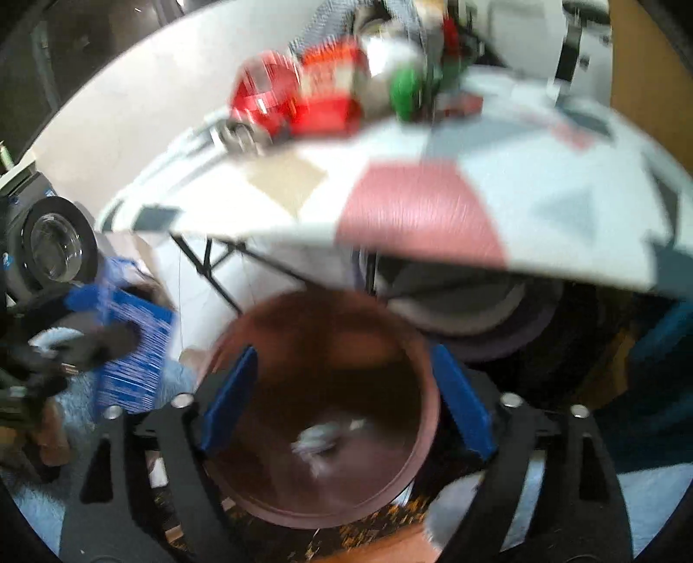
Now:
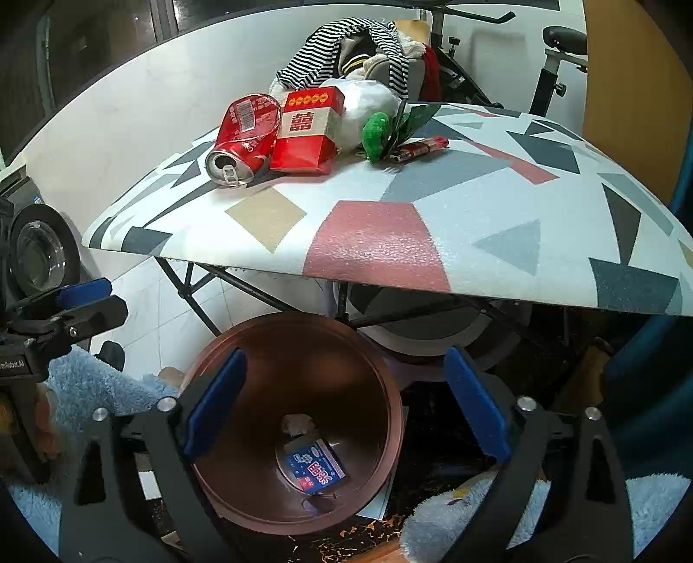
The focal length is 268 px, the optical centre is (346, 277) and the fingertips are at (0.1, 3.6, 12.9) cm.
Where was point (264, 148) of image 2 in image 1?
[283, 112]
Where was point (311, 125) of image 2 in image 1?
[333, 85]
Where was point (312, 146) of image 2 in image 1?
[336, 107]
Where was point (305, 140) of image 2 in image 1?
[328, 101]
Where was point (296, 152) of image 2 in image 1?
[319, 114]
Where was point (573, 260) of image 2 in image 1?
[630, 234]
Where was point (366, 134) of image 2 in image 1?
[395, 90]
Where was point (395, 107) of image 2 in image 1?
[422, 63]
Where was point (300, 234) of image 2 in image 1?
[329, 201]
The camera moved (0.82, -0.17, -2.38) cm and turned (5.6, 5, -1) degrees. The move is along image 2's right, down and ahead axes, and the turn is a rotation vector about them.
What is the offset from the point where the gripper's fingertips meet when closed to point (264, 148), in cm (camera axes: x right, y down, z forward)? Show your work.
Same point in image 1: (283, 112)
Lens distortion: too large to triangulate
Estimated depth ≈ 22.4 cm
Right of the camera ≈ -7.8 cm
Down from the camera ≈ -12.3 cm
Offset = (right, down, depth) − fingertips = (-7.8, -12.3, 22.4) − (0.1, 3.6, 12.9) = (-7.9, -15.9, 9.5) cm
Between the fingers? no
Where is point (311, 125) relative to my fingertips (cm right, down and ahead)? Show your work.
Same point in image 1: (333, 85)
Lens distortion: too large to triangulate
Estimated depth ≈ 21.5 cm
Right of the camera ≈ -3.2 cm
Down from the camera ≈ -14.0 cm
Offset = (right, down, depth) − fingertips = (-3.2, -14.0, 21.5) − (0.1, 3.6, 12.9) = (-3.3, -17.6, 8.6) cm
Between the fingers? no
